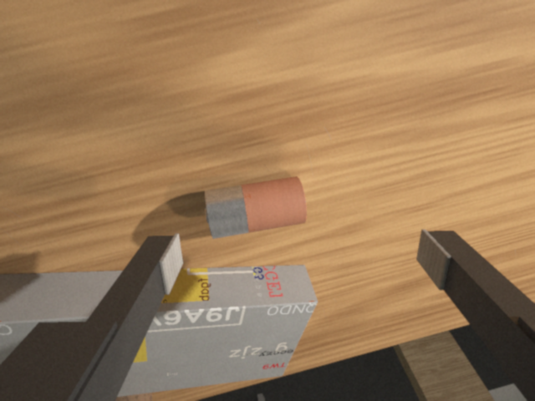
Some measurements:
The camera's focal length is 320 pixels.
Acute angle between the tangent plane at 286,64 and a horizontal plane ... 0°
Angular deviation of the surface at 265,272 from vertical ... 0°
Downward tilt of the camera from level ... 49°
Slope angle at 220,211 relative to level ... 44°
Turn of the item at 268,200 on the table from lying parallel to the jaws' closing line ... 1°
